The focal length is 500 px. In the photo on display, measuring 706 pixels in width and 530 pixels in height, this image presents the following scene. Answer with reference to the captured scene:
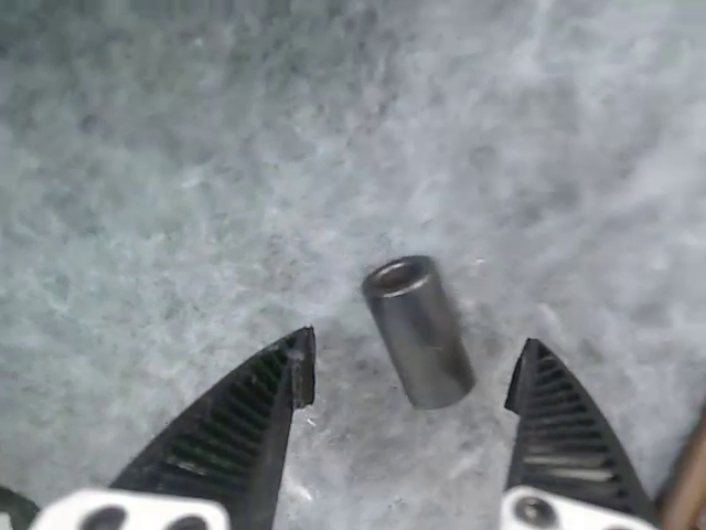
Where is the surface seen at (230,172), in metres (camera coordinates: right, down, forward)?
(-0.031, -0.024, 0.131)

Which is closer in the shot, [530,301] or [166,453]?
[166,453]

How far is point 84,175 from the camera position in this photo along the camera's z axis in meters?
0.129

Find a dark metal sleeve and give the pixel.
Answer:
(420, 328)

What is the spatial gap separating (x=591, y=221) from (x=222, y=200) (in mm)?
107

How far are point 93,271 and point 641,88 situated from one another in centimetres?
15.7

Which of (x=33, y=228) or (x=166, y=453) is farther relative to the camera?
(x=33, y=228)

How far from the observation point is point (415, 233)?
14.3 cm

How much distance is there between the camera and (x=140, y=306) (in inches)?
5.77

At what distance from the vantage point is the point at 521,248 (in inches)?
5.86

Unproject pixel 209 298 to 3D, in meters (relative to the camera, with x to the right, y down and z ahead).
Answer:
(-0.041, 0.011, 0.147)

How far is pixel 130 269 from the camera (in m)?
0.141

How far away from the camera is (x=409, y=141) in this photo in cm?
13.2

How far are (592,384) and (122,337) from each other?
0.155 meters

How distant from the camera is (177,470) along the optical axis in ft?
0.278

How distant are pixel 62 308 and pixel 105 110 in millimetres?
60

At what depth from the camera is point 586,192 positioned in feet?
0.472
